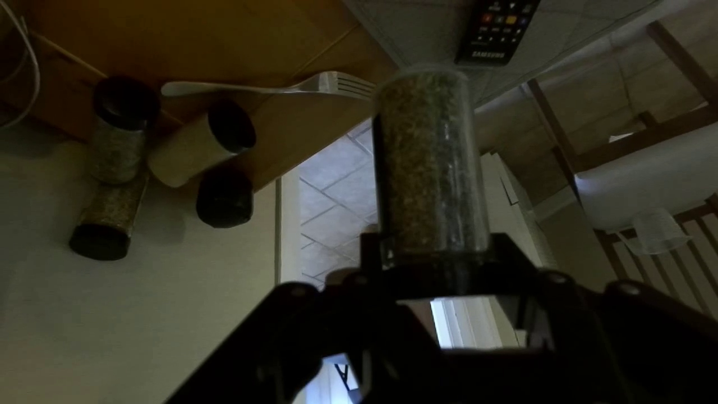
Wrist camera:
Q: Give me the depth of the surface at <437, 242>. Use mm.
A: About 149 mm from the camera.
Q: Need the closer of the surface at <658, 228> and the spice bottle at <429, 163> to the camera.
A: The spice bottle at <429, 163> sits closer.
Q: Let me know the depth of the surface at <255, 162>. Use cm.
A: Somewhere near 42 cm.
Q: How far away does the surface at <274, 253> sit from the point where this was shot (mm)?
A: I'd estimate 549 mm.
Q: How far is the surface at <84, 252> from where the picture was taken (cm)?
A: The depth is 35 cm.
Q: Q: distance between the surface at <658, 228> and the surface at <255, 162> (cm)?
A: Approximately 154 cm.
